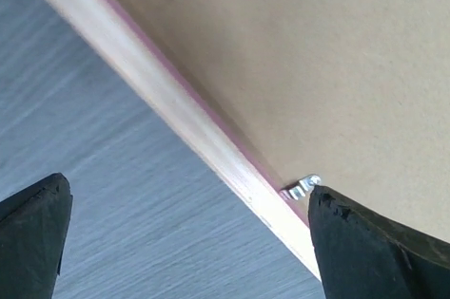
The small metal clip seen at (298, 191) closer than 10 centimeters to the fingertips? Yes.
